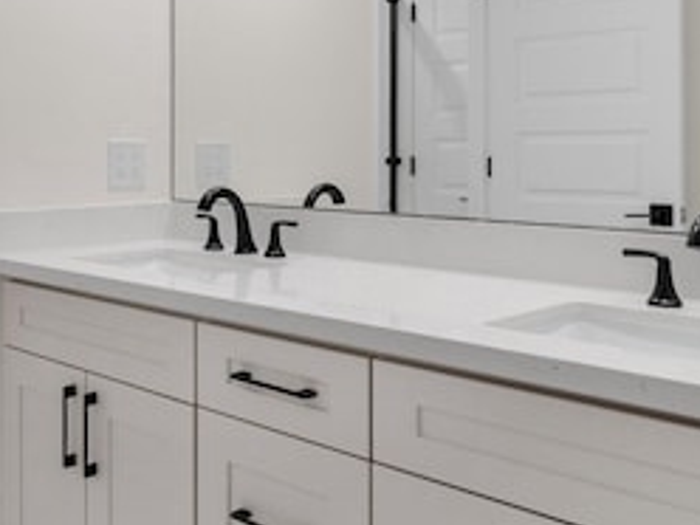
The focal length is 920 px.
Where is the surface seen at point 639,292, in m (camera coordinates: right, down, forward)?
(0.48, 0.04, 1.65)

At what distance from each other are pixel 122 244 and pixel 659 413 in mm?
1506

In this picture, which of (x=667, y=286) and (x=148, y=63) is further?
(x=148, y=63)

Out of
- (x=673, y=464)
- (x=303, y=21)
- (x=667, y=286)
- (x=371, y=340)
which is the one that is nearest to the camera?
(x=673, y=464)

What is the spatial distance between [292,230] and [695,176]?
36.6 inches

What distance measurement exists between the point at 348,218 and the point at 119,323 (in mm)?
612

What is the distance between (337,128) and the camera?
2.12m

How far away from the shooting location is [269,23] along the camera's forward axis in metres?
2.26

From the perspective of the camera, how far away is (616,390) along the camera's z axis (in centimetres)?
109

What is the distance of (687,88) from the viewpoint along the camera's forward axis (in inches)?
62.4

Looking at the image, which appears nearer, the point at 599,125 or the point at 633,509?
the point at 633,509

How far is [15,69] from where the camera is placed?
80.0 inches

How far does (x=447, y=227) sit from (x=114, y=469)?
810 millimetres

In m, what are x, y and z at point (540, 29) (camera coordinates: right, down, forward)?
(0.35, -0.44, 1.73)

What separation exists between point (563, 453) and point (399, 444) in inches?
9.4

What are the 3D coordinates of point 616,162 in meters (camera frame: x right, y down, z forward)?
(0.46, -0.18, 1.68)

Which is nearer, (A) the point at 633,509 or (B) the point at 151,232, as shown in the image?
(A) the point at 633,509

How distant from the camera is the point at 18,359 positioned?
2.01m

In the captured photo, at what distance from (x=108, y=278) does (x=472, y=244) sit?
0.72 m

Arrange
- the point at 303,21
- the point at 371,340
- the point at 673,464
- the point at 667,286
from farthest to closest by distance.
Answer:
the point at 303,21, the point at 667,286, the point at 371,340, the point at 673,464

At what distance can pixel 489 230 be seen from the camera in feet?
6.07

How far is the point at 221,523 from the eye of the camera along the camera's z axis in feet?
5.18

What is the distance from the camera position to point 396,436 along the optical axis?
1318mm
